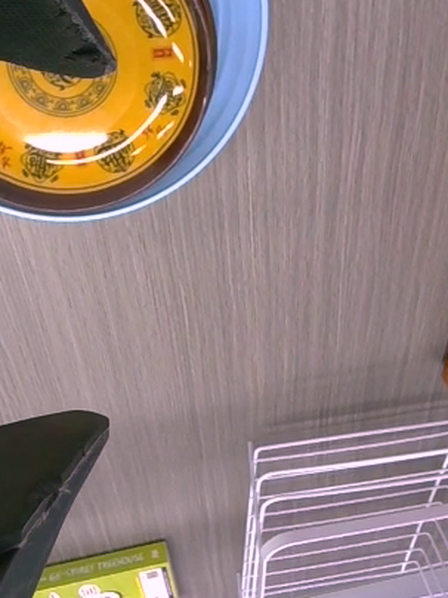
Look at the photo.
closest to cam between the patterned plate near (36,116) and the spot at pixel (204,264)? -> The patterned plate near (36,116) is nearer the lens.
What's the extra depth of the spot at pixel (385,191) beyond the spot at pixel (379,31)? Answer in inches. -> About 2.8 inches further away.
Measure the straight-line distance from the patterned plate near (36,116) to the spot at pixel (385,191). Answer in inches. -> About 9.1 inches, straight-line.
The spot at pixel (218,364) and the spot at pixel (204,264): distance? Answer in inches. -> Somewhere around 3.9 inches.
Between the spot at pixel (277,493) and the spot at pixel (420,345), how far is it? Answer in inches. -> About 8.3 inches.
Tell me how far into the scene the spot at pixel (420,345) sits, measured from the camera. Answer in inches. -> Roughly 19.7 inches from the viewpoint.
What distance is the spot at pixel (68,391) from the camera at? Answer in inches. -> Roughly 17.5 inches from the viewpoint.
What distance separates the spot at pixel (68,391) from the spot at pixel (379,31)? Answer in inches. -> Approximately 12.8 inches.
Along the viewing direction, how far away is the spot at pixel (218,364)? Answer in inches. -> 18.2 inches from the camera.
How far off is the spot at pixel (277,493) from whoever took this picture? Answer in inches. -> 23.3 inches.
